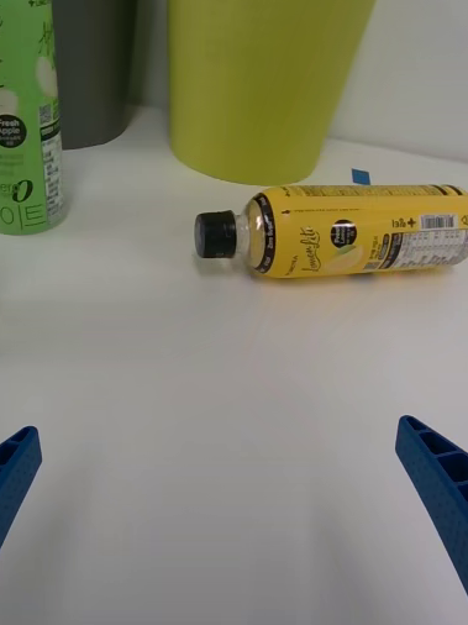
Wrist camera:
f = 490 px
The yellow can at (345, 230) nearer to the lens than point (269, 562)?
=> nope
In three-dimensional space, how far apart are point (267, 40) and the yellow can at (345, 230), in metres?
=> roughly 0.177m
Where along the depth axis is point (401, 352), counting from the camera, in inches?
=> roughly 12.3in
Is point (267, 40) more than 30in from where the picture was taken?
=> nope
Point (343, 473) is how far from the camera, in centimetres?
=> roughly 23.8cm
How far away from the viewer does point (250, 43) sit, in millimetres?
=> roughly 377mm
